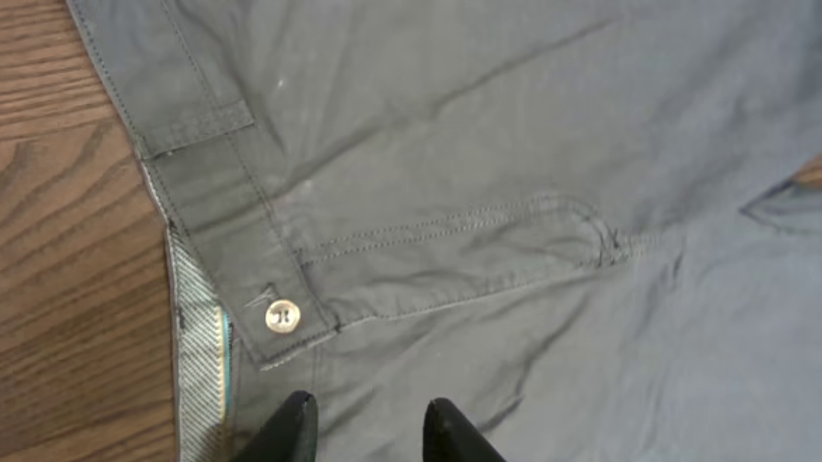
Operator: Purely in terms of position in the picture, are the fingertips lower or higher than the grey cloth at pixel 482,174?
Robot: The fingertips are lower in the picture.
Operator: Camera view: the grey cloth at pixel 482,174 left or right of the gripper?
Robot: In this image, the grey cloth at pixel 482,174 sits on the gripper's right.
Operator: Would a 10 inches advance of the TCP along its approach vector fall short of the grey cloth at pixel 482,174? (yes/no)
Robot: No
